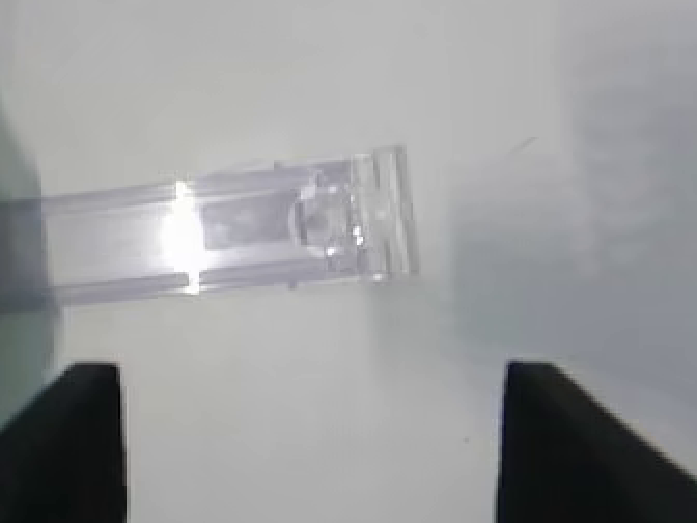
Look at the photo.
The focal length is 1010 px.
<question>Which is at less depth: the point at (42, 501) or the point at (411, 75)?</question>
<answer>the point at (42, 501)</answer>
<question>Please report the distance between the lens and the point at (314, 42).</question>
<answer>0.293m</answer>
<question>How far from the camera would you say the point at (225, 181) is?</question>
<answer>0.297m</answer>
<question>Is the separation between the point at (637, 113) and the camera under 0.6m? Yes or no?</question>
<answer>yes</answer>
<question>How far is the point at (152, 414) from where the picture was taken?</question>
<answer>0.302m</answer>
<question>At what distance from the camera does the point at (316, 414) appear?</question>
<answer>0.298m</answer>
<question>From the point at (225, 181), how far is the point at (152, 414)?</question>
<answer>0.072m</answer>
